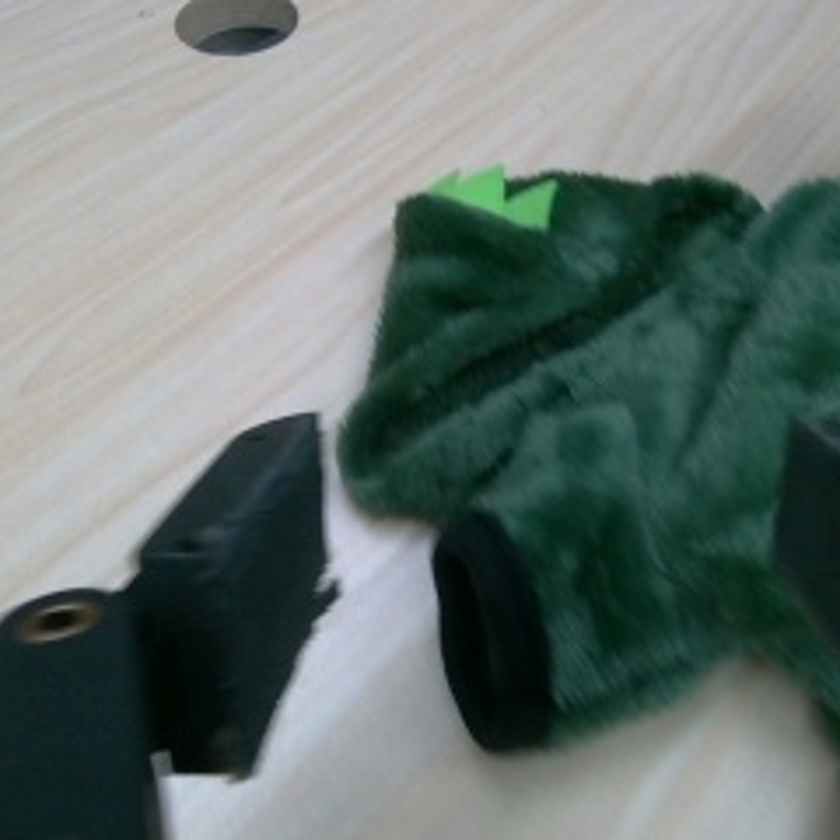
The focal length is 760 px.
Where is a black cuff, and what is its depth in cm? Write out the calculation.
Location: (495, 638)
Edges: (472, 512), (511, 747)
Apparent size = √((511 - 472)² + (747 - 512)²) = 238 px
True size ≈ 4.9 cm
Depth = focal length × true size / apparent size = 760 × 4.9 / 238 = 15.6 cm
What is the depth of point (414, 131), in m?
0.280
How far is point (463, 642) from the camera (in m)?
0.162
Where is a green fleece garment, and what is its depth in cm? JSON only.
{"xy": [607, 351], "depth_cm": 19.4}
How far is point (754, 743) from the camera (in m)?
0.173
